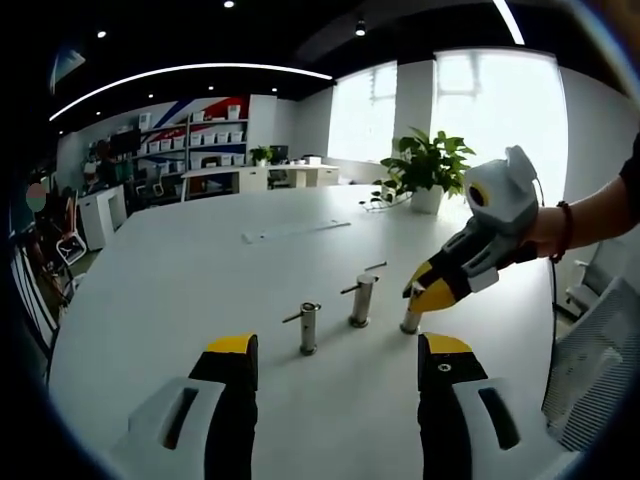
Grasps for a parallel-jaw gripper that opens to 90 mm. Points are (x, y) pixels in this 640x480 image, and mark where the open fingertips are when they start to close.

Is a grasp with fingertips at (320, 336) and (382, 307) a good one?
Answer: No

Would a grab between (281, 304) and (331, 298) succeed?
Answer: No

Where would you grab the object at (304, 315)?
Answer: [[263, 344], [338, 316]]

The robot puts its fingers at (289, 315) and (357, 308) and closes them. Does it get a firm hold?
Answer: No

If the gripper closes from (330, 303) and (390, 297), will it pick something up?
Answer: Yes

